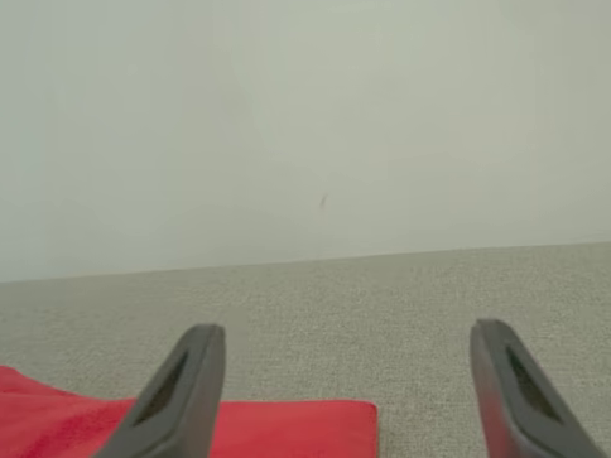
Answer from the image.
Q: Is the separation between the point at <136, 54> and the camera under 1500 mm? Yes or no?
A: yes
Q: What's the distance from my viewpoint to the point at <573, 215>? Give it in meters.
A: approximately 0.598 m
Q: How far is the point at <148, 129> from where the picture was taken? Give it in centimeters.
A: approximately 66.5 cm
